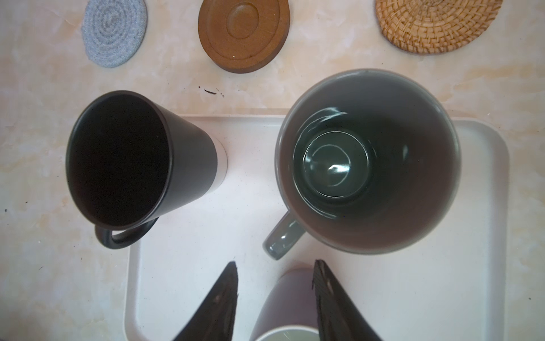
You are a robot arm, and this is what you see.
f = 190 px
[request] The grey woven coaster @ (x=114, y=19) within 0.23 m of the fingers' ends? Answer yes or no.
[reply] no
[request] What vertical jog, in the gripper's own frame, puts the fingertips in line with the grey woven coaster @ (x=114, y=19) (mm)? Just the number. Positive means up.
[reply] 134
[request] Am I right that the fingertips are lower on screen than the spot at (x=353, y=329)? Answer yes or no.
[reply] no
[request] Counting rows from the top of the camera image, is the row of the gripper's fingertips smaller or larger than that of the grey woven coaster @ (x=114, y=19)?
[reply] larger
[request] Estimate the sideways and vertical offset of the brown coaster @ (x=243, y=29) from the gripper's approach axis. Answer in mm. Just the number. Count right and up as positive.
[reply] [-34, 117]
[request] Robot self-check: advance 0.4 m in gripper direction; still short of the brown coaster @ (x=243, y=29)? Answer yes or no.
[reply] no
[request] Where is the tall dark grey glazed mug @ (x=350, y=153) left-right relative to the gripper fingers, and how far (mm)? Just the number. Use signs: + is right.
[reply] 78
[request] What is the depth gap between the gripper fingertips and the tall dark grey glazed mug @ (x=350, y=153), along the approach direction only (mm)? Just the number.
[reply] 111
